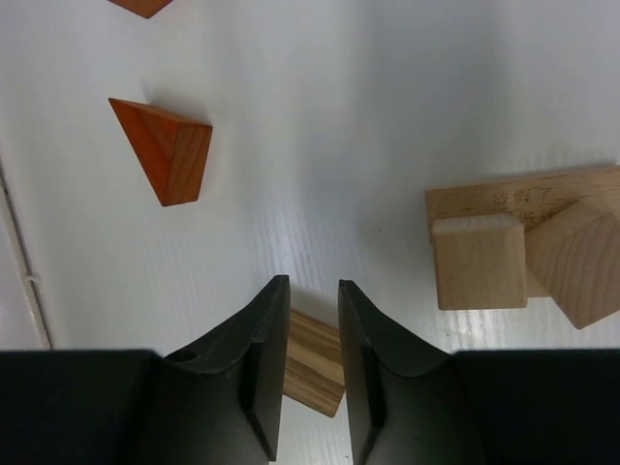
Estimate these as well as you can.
* **the wood blocks near (480, 261) distance to camera:** 13cm
* **the spot at pixel (109, 339) distance from lens:** 25cm
* **closest between the spot at pixel (127, 190) and the tan brick near (312, 364):** The tan brick near (312, 364)
* **the spot at pixel (449, 27) or the spot at pixel (491, 226) nearer camera:** The spot at pixel (491, 226)
* **3D dist the wood blocks near (480, 261) to the spot at pixel (188, 293):** 16cm
* **the spot at pixel (188, 293) camera range:** 23cm
* **camera range to the spot at pixel (126, 215):** 23cm
* **the spot at pixel (263, 254) depth:** 21cm
